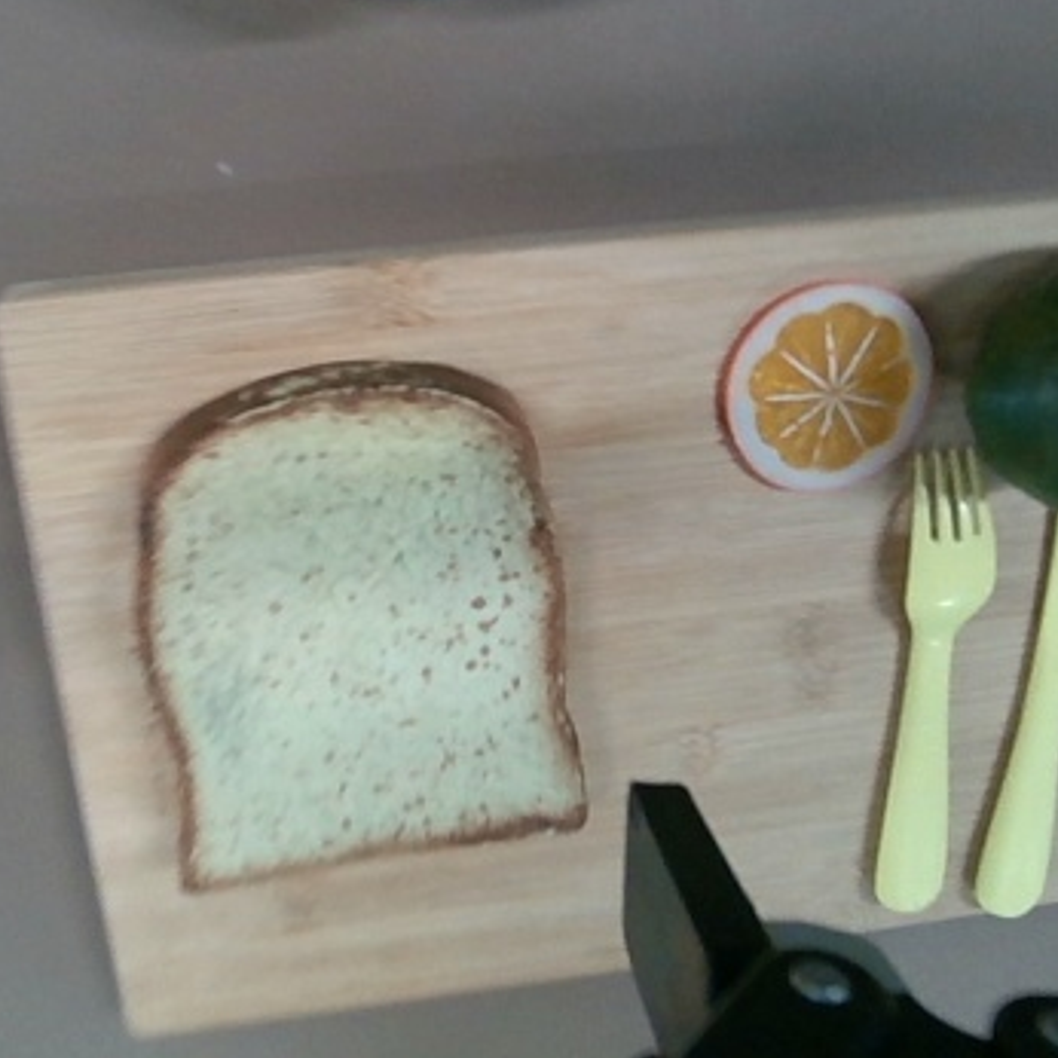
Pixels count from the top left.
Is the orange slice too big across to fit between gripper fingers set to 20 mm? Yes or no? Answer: yes
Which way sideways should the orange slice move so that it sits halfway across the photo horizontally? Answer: left
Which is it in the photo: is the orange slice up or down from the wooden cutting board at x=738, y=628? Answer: up
